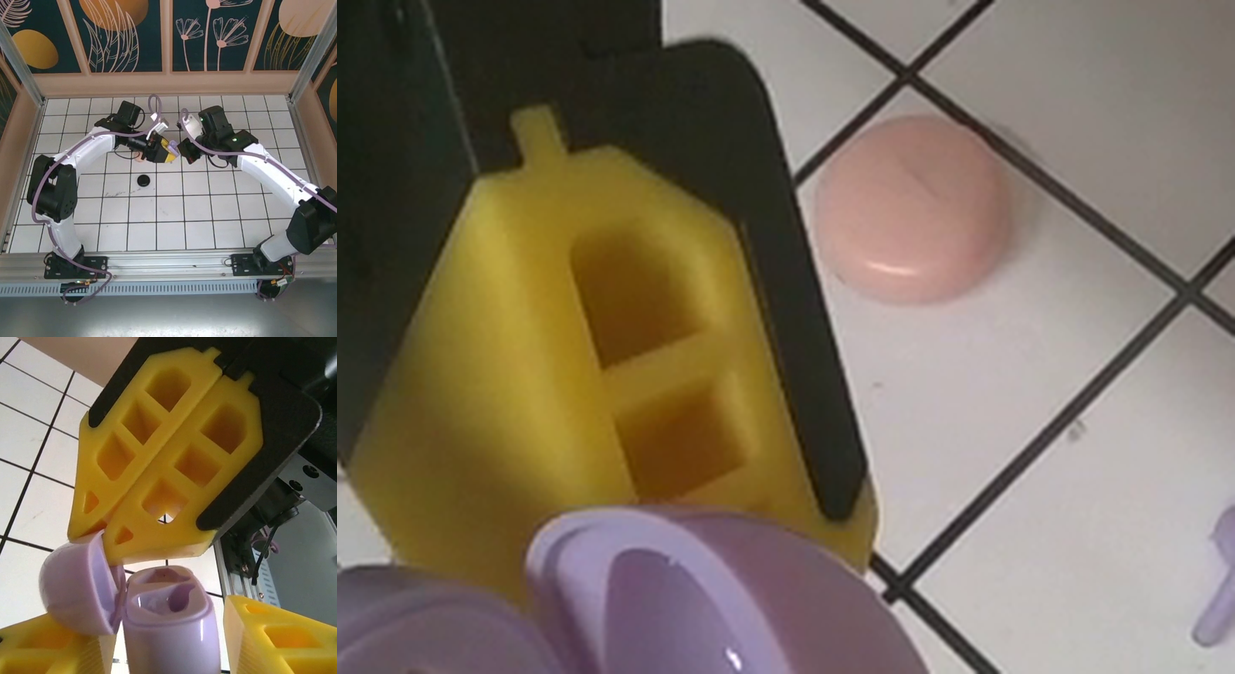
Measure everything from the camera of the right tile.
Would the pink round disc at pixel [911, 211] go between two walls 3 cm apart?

no

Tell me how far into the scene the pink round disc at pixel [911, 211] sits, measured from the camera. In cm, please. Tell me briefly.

The pink round disc at pixel [911, 211] sits 32.8 cm from the camera.

